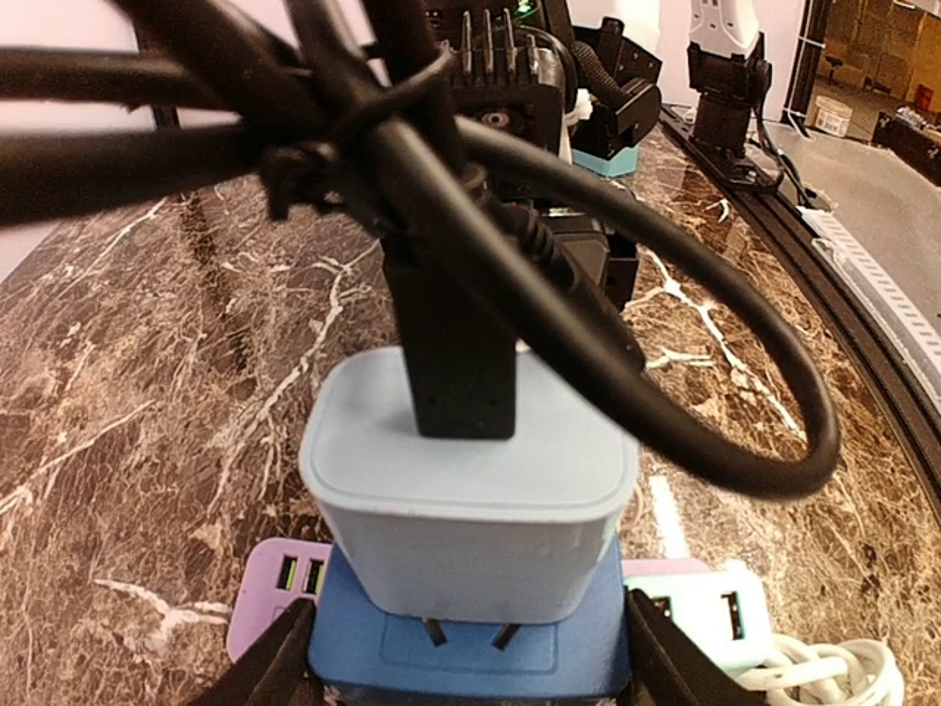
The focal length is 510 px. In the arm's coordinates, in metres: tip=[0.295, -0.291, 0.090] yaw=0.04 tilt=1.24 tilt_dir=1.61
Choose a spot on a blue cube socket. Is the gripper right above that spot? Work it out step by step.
Blue cube socket: pixel (390, 661)
Spot straight below the gripper: (470, 622)
Error right in the picture ~ -0.014 m
Error up in the picture ~ -0.010 m
Picture right, in the arm's axes = (cos(yaw), sin(yaw)) = (cos(0.04), sin(0.04)) = (0.999, 0.040)
Picture up, in the arm's axes = (-sin(yaw), cos(yaw)) = (-0.040, 0.999)
Move = error right * picture right + error up * picture up = -0.014 * (0.999, 0.040) + (-0.010) * (-0.040, 0.999) = (-0.014, -0.011) m
Goal = tip + move = (0.295, -0.291) + (-0.014, -0.011) = (0.281, -0.302) m
Distance to move = sqrt((-0.014)**2 + (-0.011)**2) = 0.018 m
Lined up (within 0.02 m)? 0.018 < 0.02, so yes
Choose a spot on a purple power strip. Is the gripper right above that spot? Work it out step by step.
Purple power strip: pixel (285, 569)
Spot straight below the gripper: (470, 622)
Error right in the picture ~ -0.061 m
Error up in the picture ~ 0.031 m
Picture right, in the arm's axes = (cos(yaw), sin(yaw)) = (cos(0.04), sin(0.04)) = (0.999, 0.040)
Picture up, in the arm's axes = (-sin(yaw), cos(yaw)) = (-0.040, 0.999)
Move = error right * picture right + error up * picture up = -0.061 * (0.999, 0.040) + 0.031 * (-0.040, 0.999) = (-0.062, 0.029) m
Goal = tip + move = (0.295, -0.291) + (-0.062, 0.029) = (0.233, -0.262) m
Distance to move = sqrt((-0.062)**2 + 0.029**2) = 0.068 m
Lined up (within 0.02 m)? 0.068 >= 0.02, so no
